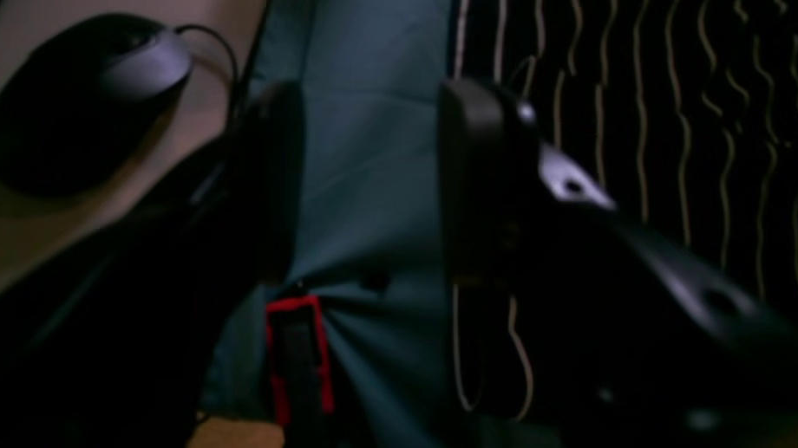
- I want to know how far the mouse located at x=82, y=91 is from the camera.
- 0.218 meters
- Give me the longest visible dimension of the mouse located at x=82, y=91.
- 0.103 meters
